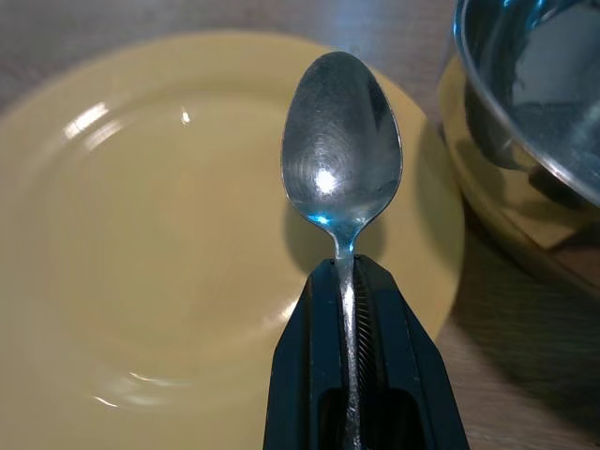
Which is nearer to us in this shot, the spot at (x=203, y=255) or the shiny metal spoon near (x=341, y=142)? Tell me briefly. The shiny metal spoon near (x=341, y=142) is in front.
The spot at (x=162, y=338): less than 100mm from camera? No
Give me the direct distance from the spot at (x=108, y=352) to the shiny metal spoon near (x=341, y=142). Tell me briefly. It's about 106mm.
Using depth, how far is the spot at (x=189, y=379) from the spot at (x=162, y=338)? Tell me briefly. That's roughly 18mm.
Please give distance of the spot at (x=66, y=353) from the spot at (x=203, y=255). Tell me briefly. It comes to 56mm.
